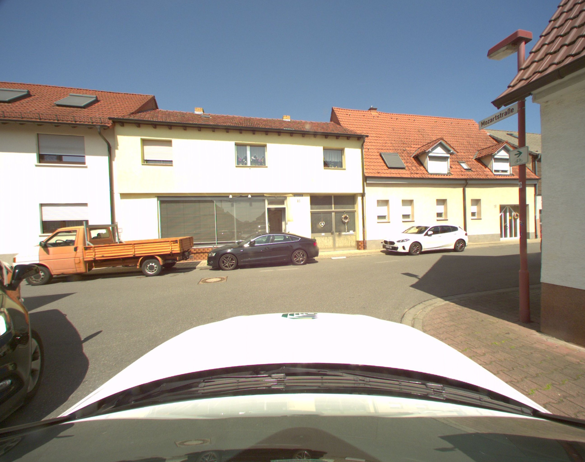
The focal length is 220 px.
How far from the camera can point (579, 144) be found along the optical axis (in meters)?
2.62

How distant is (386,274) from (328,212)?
6.55 metres

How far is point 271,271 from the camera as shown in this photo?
773cm

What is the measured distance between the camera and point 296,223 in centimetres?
1200

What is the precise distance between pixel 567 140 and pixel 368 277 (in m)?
4.60

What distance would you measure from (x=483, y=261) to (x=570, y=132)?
22.1ft

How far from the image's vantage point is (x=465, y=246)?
1125 centimetres

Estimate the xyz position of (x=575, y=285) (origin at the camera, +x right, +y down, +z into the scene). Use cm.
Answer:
(342, 67, 269)

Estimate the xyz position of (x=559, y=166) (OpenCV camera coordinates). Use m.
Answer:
(3.36, -0.80, 2.80)

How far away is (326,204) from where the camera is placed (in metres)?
12.7

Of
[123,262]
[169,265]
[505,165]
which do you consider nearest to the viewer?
[505,165]

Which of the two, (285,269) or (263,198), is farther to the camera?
(263,198)

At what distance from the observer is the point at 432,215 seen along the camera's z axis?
13803 mm

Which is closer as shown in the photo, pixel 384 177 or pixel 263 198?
pixel 263 198

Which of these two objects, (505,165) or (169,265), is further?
(169,265)

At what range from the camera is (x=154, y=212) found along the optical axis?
10.5m

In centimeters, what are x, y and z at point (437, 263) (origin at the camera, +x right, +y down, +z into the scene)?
(508, 120, 787)

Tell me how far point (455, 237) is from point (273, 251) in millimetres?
9232

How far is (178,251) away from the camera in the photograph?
26.0 feet

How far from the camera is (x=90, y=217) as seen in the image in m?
9.88

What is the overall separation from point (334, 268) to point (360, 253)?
4525 mm

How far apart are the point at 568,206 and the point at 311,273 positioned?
5.49m

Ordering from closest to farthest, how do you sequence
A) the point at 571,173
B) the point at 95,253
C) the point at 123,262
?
the point at 571,173 → the point at 95,253 → the point at 123,262
